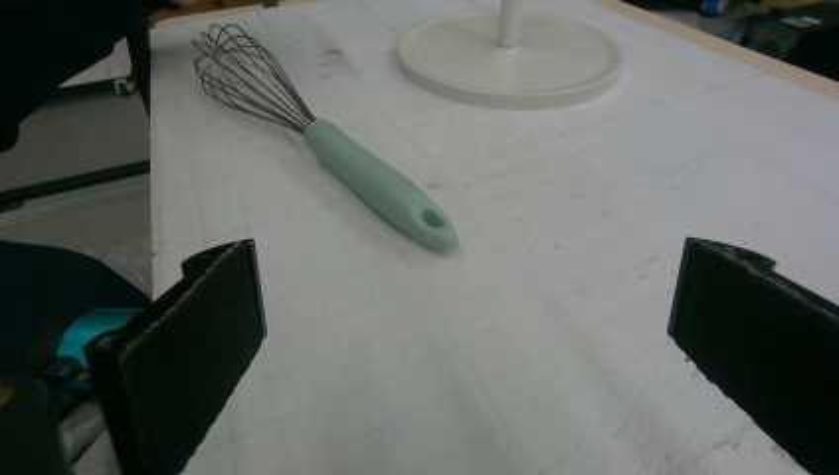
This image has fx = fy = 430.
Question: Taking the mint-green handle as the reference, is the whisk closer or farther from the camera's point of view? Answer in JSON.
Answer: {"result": "farther"}

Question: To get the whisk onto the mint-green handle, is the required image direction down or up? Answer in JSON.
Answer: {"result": "down"}

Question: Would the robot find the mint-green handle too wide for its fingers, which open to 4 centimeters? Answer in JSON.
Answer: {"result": false}

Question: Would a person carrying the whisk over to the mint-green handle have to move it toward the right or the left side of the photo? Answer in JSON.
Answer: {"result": "right"}

